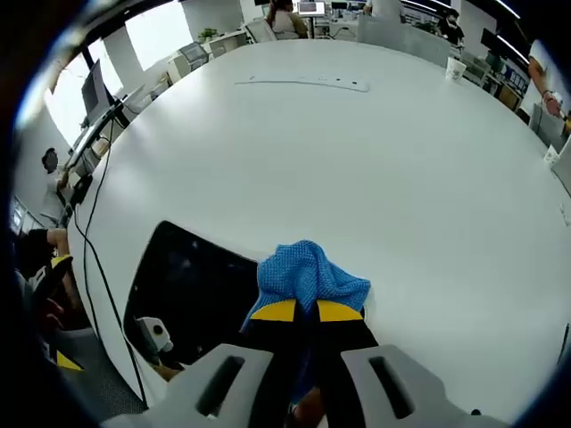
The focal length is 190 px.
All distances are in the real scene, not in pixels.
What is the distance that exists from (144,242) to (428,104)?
1.634ft

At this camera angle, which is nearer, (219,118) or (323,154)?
(323,154)

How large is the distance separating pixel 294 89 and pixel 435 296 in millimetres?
357

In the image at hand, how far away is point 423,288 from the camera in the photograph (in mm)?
118

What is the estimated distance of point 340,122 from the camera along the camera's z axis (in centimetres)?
21.8

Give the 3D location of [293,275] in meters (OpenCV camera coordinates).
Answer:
(-0.002, 0.037, 0.113)

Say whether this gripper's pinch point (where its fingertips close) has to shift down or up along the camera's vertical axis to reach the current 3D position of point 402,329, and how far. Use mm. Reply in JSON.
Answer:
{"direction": "down", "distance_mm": 31}

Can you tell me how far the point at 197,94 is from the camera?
35.0cm

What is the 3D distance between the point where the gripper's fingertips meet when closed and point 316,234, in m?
0.047

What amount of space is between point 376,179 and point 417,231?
2.52 inches

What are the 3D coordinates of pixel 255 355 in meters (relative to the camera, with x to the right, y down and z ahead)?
(-0.015, 0.052, 0.055)

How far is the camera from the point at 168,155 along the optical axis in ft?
0.776

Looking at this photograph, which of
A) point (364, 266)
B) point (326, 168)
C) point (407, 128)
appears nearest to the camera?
point (364, 266)

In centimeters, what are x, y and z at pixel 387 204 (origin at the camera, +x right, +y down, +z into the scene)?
(8.3, -1.1, 15.7)

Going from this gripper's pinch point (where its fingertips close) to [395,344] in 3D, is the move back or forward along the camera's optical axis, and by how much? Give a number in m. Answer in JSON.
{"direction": "back", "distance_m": 0.026}

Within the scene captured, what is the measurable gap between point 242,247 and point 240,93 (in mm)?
316

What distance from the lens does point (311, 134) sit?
0.690 ft

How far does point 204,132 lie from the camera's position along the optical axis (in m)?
0.246

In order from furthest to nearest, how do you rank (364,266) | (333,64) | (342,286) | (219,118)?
(333,64), (219,118), (364,266), (342,286)

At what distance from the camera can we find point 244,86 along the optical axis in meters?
0.318

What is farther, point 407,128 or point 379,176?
point 407,128

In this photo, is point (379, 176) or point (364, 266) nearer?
point (364, 266)

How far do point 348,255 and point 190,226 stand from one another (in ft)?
0.497

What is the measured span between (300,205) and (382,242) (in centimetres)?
7.8

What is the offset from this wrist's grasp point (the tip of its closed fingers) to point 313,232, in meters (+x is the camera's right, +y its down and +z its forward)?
(0.003, -0.042, 0.025)

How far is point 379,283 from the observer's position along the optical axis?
0.126 m

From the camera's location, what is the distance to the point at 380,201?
15.9 cm
